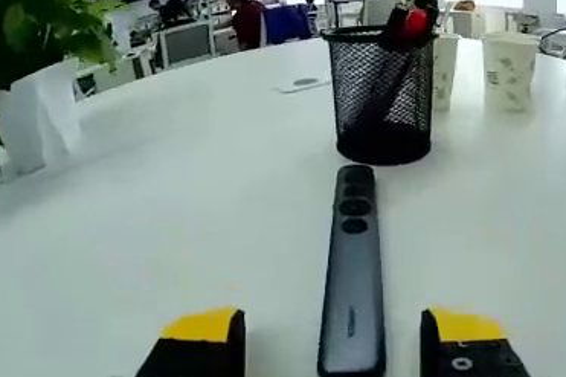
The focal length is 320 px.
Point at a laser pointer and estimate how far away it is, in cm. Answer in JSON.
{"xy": [354, 289], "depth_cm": 13.1}
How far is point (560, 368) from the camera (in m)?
0.087
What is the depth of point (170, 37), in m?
2.190
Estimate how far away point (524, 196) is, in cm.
19.2
